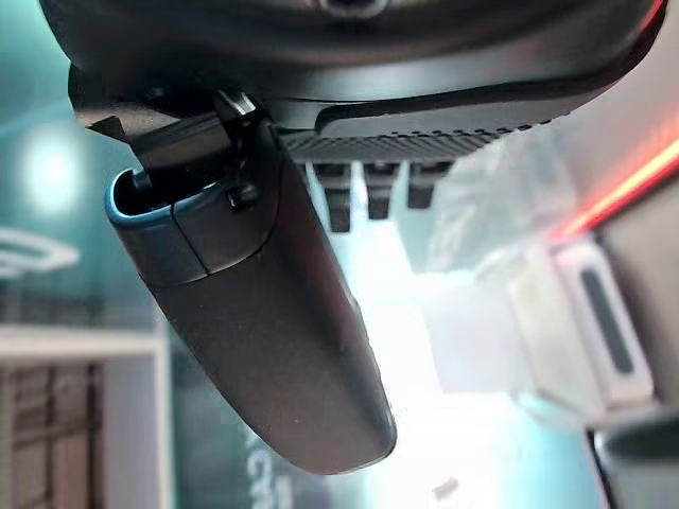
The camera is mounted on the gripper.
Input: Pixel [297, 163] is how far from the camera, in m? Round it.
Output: 0.07 meters
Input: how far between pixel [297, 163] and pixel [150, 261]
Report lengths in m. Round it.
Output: 0.04 meters
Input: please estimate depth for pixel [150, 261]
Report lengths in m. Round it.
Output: 0.06 meters
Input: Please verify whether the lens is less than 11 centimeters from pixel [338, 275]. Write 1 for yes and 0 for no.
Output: 1
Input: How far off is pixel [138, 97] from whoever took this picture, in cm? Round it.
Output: 5 centimeters
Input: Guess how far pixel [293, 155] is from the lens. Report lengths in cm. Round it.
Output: 8 centimeters
